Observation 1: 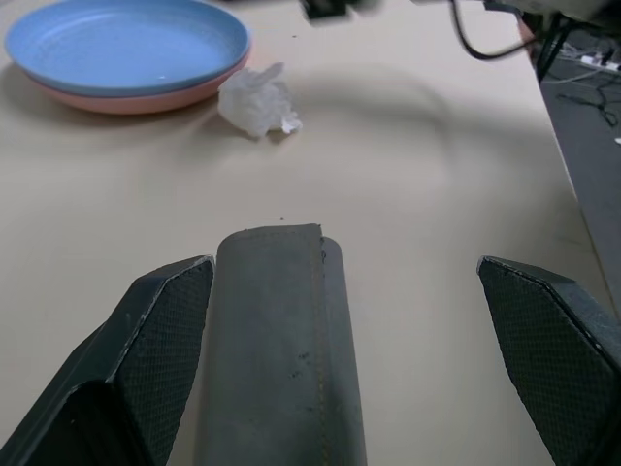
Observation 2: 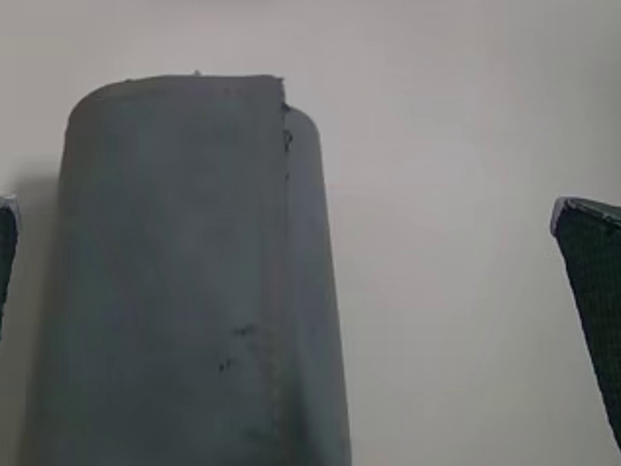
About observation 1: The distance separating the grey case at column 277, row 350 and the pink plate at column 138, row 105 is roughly 22.7 cm.
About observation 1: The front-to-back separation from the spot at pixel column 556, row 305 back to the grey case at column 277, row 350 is 7.7 cm.
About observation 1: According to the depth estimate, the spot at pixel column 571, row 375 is 6.6 cm from the camera.
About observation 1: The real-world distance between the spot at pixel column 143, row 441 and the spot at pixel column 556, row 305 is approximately 7.6 cm.
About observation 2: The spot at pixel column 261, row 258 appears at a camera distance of 15.5 cm.
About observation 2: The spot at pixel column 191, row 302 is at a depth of 14.9 cm.
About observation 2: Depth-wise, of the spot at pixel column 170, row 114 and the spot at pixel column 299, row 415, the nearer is the spot at pixel column 299, row 415.
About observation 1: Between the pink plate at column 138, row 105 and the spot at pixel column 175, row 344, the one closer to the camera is the spot at pixel column 175, row 344.
